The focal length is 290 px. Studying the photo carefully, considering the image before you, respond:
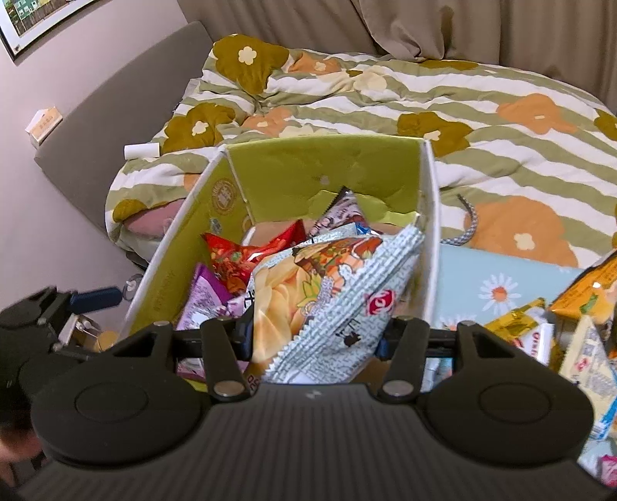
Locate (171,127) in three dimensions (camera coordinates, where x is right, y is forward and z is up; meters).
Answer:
(-0.521, 0.915, 0.411)

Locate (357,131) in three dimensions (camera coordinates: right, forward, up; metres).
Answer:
(0.130, 0.776, 0.307)

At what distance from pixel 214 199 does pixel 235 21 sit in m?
1.365

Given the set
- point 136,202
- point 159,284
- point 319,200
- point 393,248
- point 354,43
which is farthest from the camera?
point 354,43

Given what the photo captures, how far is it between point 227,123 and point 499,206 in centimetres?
86.2

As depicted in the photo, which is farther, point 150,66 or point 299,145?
point 150,66

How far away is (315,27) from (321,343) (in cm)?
145.2

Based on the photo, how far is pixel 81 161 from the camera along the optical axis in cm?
80.2

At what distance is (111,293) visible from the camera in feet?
0.652

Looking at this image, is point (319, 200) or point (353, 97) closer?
point (319, 200)

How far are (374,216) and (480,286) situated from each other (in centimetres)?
15.6

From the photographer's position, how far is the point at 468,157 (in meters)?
0.594

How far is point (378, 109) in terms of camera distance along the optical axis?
80.7 centimetres

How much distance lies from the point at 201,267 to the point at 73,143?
38.80 inches

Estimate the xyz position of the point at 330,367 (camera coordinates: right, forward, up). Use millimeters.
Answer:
(7, 97, -47)

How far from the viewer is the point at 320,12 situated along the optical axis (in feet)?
3.325

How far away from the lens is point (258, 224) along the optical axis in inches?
15.96

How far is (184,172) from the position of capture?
761mm

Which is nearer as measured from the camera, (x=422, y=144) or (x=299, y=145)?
(x=422, y=144)

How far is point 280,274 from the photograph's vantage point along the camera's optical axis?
116 mm

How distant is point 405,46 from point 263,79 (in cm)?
59.3

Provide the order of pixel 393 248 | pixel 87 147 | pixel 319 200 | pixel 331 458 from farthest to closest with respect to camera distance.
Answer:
pixel 87 147 → pixel 319 200 → pixel 393 248 → pixel 331 458

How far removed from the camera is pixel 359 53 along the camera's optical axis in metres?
1.107
